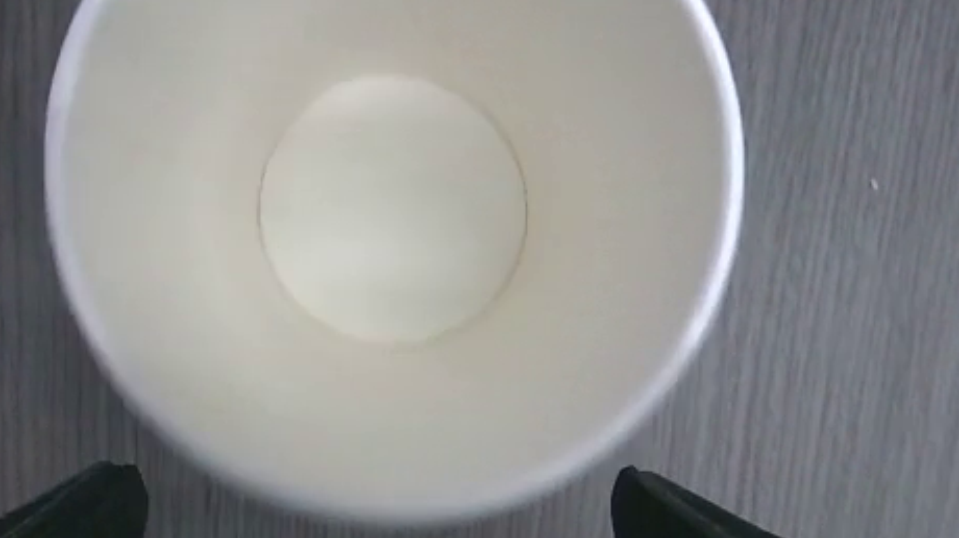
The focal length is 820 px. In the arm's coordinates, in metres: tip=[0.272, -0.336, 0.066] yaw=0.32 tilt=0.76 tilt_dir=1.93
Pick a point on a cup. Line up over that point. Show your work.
Cup: at (395, 194)
Where the gripper would land: (377, 486)
Error right in the picture ≈ 0.002 m
Error up in the picture ≈ 0.057 m
Picture right, in the arm's axes = (cos(yaw), sin(yaw)) = (cos(0.32), sin(0.32)) = (0.949, 0.315)
Picture up, in the arm's axes = (-sin(yaw), cos(yaw)) = (-0.315, 0.949)
Move = error right * picture right + error up * picture up = 0.002 * (0.949, 0.315) + 0.057 * (-0.315, 0.949) = (-0.016, 0.055) m
New position = tip + move = (0.272, -0.336) + (-0.016, 0.055) = (0.256, -0.281) m
Length of the move = sqrt((-0.016)^2 + 0.055^2) = 0.057 m
Lined up before moving (within 0.02 m)? 0.057 >= 0.02, so no
